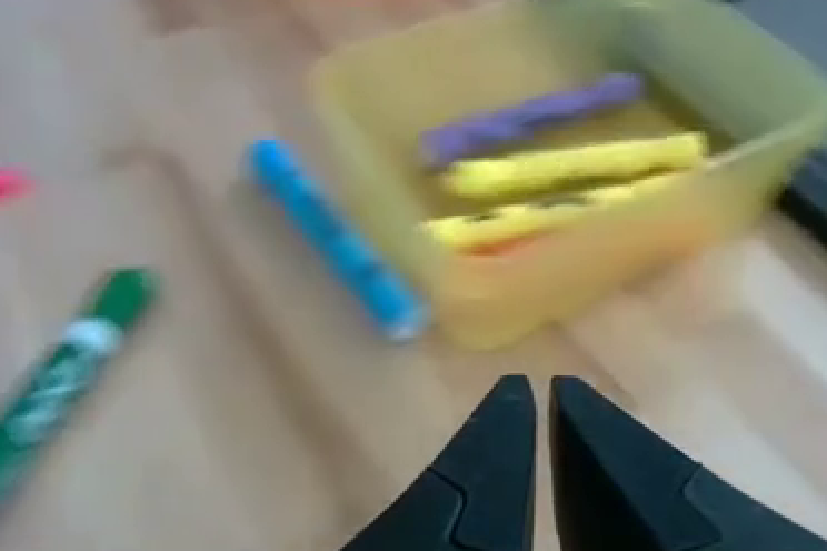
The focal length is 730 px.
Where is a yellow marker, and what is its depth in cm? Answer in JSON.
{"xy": [496, 176], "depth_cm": 32.4}
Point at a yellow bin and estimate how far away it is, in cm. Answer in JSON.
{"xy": [630, 18], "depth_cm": 36.0}
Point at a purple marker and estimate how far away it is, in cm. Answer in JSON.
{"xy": [485, 129], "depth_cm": 33.9}
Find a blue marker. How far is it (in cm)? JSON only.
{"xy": [383, 292], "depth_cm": 27.8}
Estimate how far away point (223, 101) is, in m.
0.366
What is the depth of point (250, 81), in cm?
37.7
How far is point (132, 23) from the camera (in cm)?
40.2
